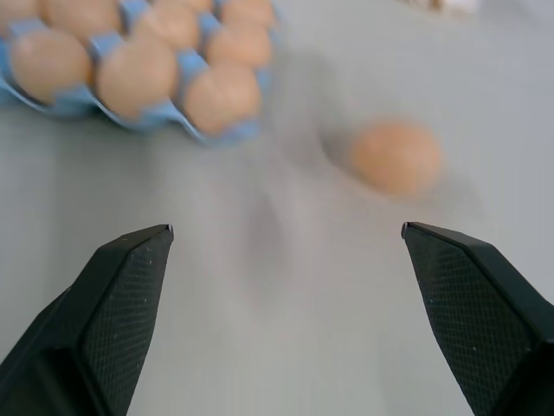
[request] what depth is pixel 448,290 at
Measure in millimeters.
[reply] 79
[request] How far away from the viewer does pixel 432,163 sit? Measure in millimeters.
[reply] 190
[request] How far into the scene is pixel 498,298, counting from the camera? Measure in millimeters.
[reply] 63
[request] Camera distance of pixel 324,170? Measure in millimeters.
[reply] 210
